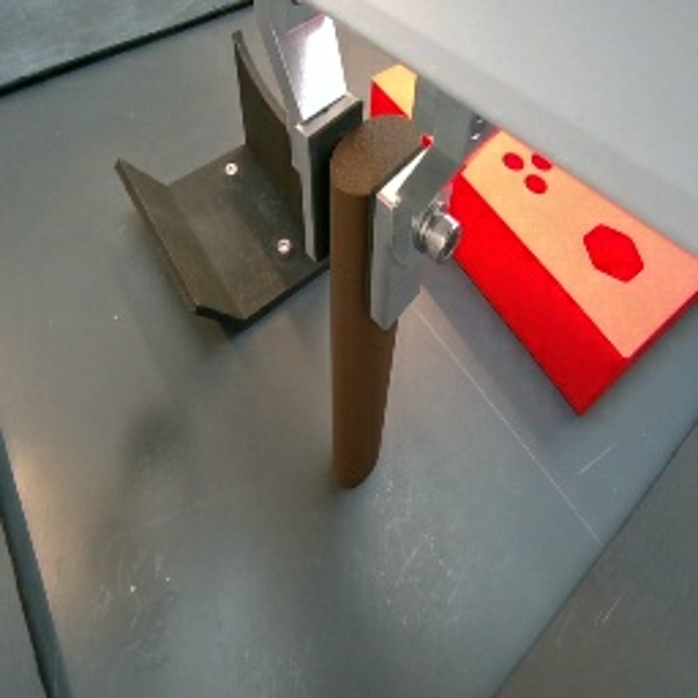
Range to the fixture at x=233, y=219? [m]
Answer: 0.310 m
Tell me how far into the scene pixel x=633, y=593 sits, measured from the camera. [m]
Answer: 0.194 m
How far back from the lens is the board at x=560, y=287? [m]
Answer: 0.240 m
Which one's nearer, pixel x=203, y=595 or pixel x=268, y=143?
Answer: pixel x=203, y=595
